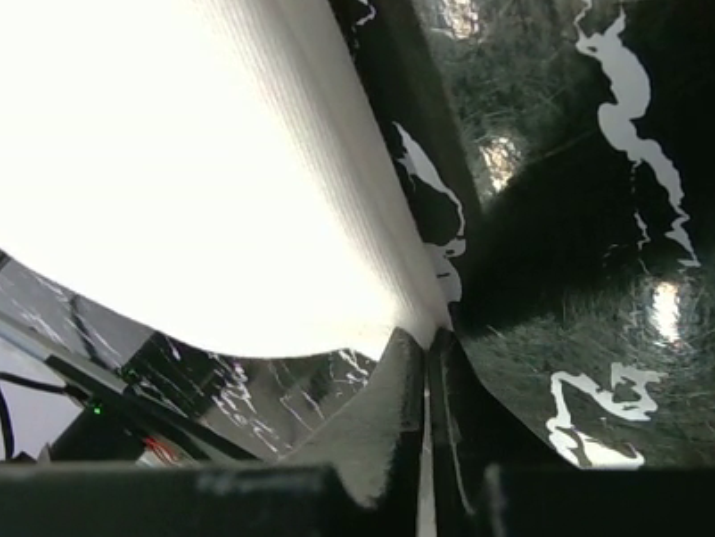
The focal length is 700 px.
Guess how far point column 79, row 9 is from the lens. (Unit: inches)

4.1 inches.

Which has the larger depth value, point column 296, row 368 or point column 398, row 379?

Point column 296, row 368.

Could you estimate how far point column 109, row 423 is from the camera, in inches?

23.6 inches.

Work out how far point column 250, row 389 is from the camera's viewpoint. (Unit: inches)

12.0 inches.

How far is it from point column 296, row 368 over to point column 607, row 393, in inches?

5.1 inches.

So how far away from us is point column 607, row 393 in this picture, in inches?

5.1 inches.

